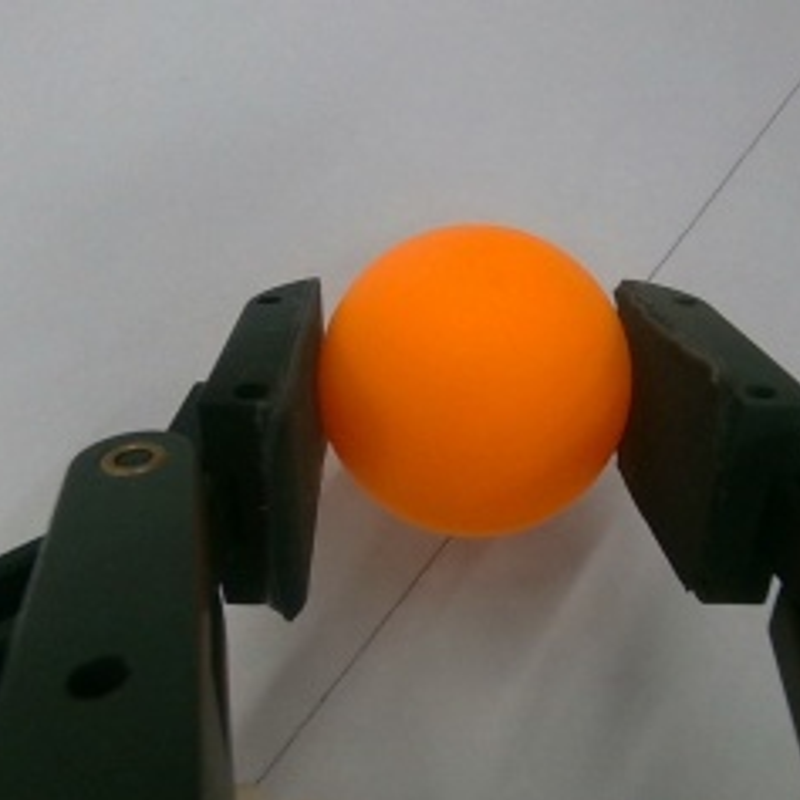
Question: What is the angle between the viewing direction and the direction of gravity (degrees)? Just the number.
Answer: 23

